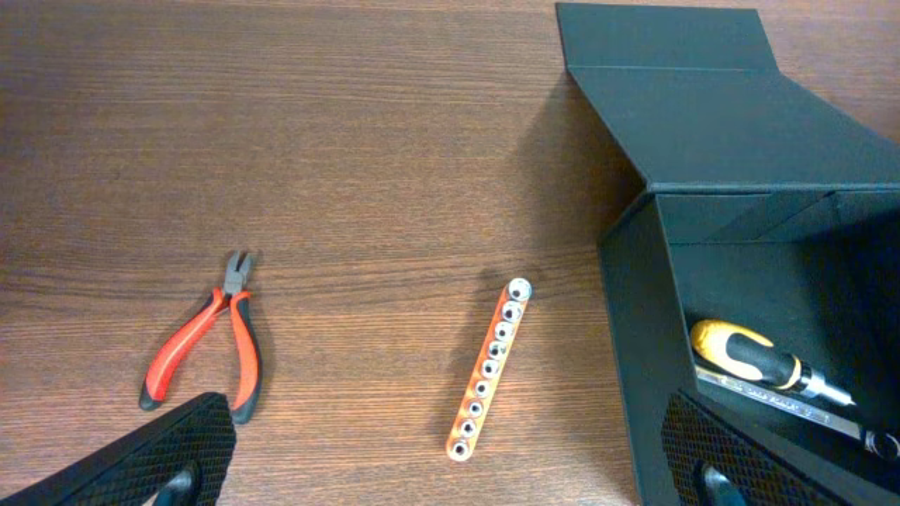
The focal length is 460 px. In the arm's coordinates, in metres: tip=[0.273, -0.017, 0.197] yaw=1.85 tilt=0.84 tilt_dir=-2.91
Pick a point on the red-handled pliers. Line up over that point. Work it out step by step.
Red-handled pliers: at (229, 295)
Spot straight below the gripper: (427, 429)
Gap right in the image: about -0.132 m
Gap up in the image: about 0.078 m
Image right, in the arm's axes = (cos(yaw), sin(yaw)) = (cos(1.85), sin(1.85)) = (-0.276, 0.961)
Image up, in the arm's axes = (-sin(yaw), cos(yaw)) = (-0.961, -0.276)
Move = gap right * image right + gap up * image up = -0.132 * (-0.276, 0.961) + 0.078 * (-0.961, -0.276) = (-0.039, -0.148) m
Target = tip + move = (0.273, -0.017) + (-0.039, -0.148) = (0.234, -0.165) m
Distance to move = sqrt((-0.039)^2 + (-0.148)^2) = 0.153 m
Lined up already (within 0.02 m)? 0.153 >= 0.02, so no
